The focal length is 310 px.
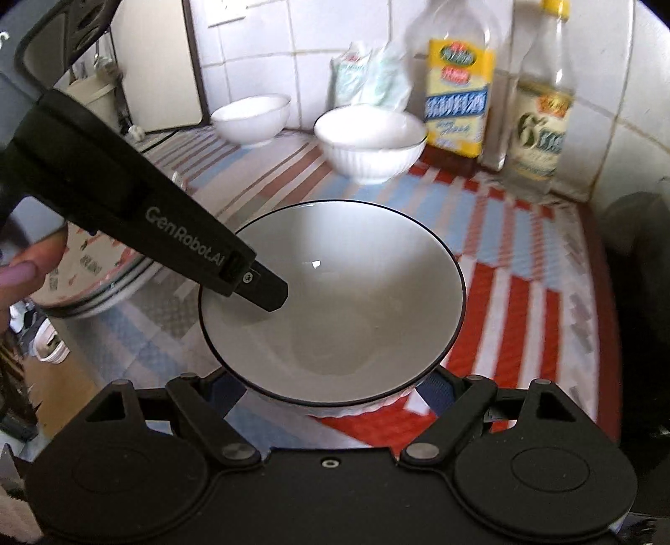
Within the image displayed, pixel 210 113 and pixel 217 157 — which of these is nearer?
pixel 217 157

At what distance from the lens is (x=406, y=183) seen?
1.052 ft

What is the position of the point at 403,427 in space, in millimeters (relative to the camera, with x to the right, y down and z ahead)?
(42, 77, 160)

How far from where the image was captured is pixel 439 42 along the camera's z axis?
0.751 feet

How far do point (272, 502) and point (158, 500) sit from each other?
0.020 metres

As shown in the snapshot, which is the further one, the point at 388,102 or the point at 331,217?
the point at 388,102

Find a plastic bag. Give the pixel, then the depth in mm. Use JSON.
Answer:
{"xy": [369, 76], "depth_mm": 328}

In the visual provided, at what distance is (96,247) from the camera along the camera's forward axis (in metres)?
0.258

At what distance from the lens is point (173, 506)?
38 millimetres

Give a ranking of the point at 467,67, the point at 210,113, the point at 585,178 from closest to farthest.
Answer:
1. the point at 467,67
2. the point at 585,178
3. the point at 210,113

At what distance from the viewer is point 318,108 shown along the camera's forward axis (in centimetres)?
42.1

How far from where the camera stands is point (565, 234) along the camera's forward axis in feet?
0.852

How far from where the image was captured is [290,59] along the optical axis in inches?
14.67

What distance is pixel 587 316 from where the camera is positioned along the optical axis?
193 millimetres

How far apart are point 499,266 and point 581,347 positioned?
3.88 inches

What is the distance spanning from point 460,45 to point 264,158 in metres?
0.280

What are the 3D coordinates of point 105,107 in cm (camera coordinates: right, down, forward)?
(-54.0, -44.2, 50.7)

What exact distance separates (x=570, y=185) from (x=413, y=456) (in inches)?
16.78
